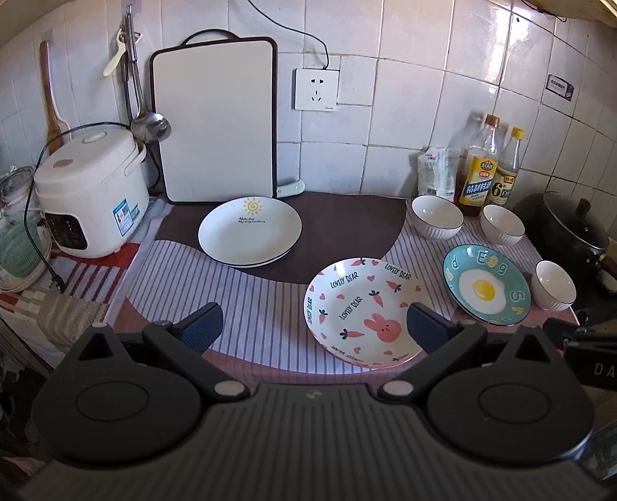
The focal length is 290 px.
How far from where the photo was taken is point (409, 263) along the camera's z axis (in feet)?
1.724

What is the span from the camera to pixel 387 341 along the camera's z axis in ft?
1.298

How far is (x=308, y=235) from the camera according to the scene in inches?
22.51

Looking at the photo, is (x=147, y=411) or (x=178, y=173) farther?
(x=178, y=173)

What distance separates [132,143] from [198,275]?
12.49 inches

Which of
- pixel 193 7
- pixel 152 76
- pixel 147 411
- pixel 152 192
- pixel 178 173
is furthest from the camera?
pixel 152 192

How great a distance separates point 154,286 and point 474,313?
0.558m

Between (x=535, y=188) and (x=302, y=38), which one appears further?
(x=535, y=188)

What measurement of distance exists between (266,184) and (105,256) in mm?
390

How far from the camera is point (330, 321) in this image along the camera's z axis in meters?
0.420

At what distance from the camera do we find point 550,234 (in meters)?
0.543

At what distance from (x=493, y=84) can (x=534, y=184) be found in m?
0.357

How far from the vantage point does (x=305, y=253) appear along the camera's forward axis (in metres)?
0.533

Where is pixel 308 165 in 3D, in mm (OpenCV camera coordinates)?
(-7, -174, 655)

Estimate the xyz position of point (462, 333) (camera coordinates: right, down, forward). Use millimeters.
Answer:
(51, 32, 84)

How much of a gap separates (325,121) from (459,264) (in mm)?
407

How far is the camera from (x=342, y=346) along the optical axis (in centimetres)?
38.6

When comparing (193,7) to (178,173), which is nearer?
(193,7)

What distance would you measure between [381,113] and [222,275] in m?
0.463

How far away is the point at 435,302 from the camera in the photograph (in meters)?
0.458

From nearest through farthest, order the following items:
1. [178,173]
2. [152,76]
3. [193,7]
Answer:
1. [193,7]
2. [152,76]
3. [178,173]

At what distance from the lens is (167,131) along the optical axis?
53.1cm

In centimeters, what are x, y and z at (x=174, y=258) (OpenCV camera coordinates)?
(-26.0, 3.5, 50.4)
